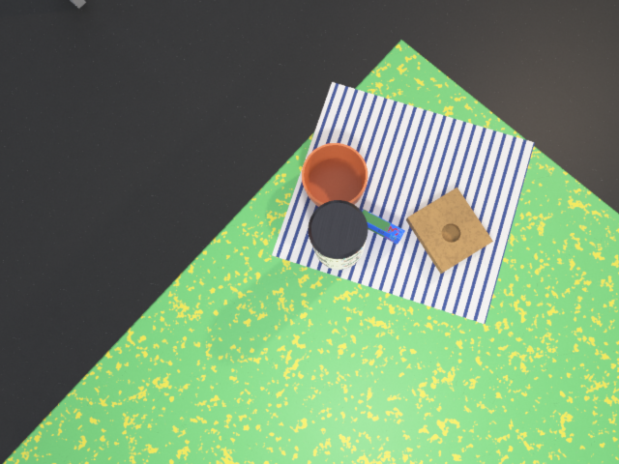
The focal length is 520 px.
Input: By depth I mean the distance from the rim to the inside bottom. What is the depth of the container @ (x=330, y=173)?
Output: 4.3 cm.
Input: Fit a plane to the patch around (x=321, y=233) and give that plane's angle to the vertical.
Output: 90 deg.
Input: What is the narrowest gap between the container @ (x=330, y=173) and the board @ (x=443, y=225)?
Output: 6.4 cm.
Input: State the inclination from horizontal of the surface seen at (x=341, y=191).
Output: 0 deg.
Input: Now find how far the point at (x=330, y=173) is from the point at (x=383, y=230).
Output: 11.4 cm.
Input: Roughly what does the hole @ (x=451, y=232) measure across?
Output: 2.5 cm.
